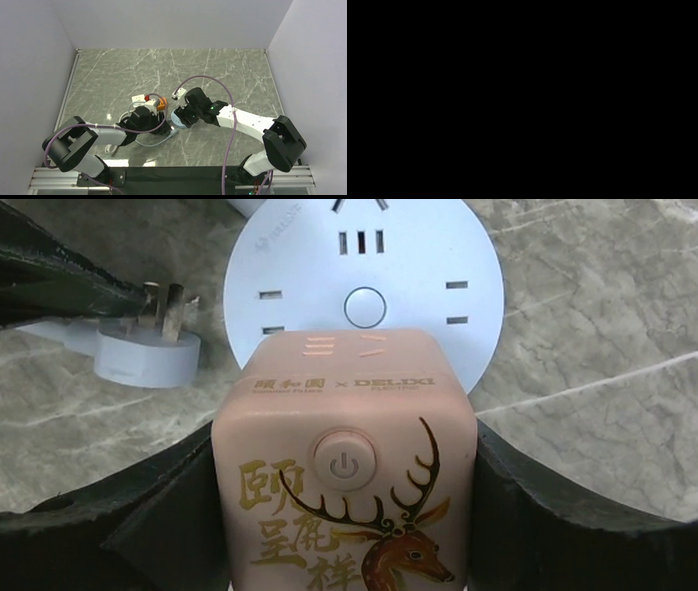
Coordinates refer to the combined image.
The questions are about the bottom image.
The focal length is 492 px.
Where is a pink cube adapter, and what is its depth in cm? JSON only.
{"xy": [347, 486], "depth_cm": 10.2}
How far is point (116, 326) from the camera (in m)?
0.177
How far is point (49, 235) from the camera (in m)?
0.126
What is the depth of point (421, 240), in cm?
17.0
